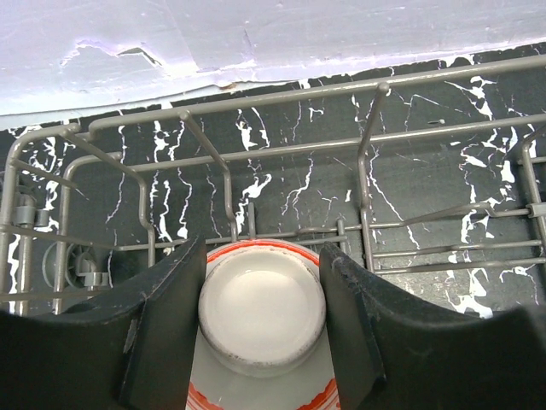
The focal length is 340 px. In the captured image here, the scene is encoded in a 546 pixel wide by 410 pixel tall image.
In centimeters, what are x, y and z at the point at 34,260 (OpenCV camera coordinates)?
(-16.9, 3.8, 24.1)

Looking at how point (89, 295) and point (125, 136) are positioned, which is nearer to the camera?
point (89, 295)

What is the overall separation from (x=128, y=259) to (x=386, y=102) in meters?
0.21

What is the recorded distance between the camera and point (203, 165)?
238 mm

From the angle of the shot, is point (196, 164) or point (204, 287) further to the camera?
point (196, 164)

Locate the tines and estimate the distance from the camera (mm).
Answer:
(363, 161), 222 mm

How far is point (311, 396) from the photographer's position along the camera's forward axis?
12.3 centimetres

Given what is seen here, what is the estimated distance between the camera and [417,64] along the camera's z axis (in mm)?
231

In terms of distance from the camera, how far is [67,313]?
0.07 m

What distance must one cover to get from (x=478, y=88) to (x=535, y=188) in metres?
0.07

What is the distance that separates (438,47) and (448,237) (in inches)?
5.14

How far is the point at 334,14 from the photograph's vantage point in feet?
0.66

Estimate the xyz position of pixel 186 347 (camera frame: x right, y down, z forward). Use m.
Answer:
(-0.027, 0.048, 0.113)

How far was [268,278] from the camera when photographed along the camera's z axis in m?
0.13

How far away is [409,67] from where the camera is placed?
0.761ft

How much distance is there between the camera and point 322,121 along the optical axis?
23.2cm

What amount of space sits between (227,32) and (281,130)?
7.2 cm
